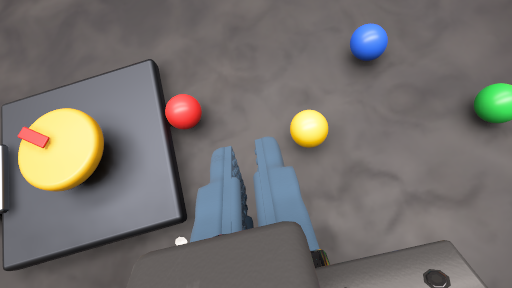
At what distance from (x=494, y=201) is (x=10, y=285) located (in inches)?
13.05

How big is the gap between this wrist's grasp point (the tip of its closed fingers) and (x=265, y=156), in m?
0.026

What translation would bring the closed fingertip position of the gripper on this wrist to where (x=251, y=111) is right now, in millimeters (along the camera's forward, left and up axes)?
(76, 0, 35)

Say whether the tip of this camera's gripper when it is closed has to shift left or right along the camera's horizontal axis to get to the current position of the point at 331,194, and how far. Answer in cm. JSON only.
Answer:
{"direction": "right", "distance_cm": 5.4}

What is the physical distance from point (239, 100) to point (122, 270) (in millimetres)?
146

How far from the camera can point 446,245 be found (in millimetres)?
67

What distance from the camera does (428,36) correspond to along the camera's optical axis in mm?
233

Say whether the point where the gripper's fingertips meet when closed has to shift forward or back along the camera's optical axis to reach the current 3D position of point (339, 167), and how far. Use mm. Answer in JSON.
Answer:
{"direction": "forward", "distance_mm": 56}

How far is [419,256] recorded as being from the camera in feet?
0.219

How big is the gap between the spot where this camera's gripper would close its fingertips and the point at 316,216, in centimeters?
7.5

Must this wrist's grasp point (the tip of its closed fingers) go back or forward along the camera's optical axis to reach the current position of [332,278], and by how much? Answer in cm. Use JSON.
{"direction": "back", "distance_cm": 9.1}

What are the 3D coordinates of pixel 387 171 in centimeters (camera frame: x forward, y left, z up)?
(20.9, -8.9, -1.9)

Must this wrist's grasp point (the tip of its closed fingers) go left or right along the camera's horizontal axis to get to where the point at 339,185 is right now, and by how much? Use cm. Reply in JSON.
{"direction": "right", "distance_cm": 6.0}

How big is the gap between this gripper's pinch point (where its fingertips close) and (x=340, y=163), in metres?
0.084

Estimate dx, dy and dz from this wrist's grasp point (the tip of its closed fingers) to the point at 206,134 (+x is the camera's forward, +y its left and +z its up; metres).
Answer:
(0.075, 0.034, 0.018)

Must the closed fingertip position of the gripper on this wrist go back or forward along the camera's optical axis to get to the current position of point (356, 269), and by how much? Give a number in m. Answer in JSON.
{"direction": "back", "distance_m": 0.090}

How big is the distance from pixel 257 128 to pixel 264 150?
9.2 centimetres

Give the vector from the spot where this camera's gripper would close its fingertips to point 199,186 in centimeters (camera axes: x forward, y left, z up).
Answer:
(6.4, 3.7, -2.0)

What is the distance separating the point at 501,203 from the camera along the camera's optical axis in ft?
0.641

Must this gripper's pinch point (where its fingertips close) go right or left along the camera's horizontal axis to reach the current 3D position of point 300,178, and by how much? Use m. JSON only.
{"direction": "right", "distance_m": 0.034}
